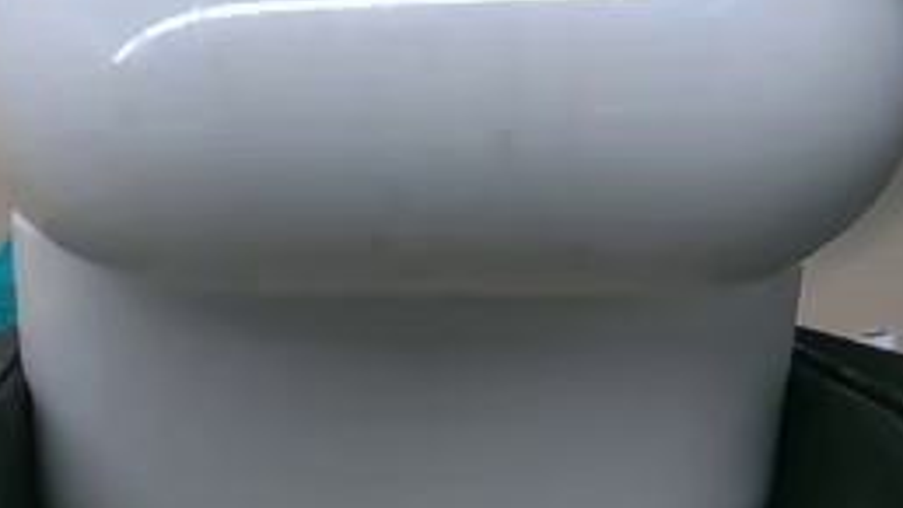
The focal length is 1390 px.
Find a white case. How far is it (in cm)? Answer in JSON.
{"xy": [435, 264], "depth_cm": 7.1}
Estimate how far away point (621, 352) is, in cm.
8.2
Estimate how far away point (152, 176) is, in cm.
6.8
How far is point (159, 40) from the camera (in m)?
0.066
